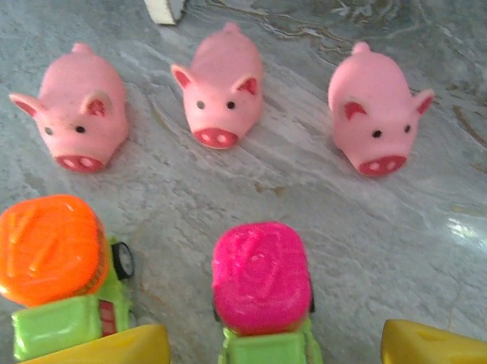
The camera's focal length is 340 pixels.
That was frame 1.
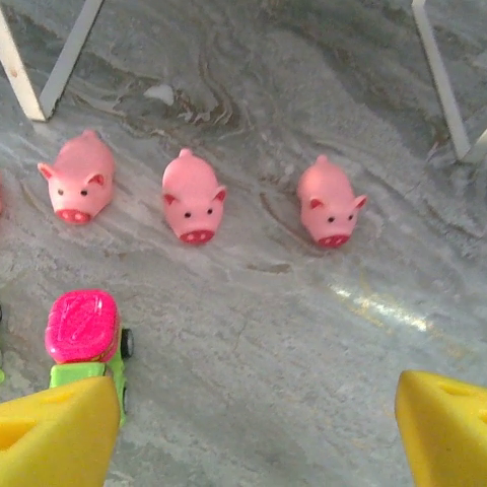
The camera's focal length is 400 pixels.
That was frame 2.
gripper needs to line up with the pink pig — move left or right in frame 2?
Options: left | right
left
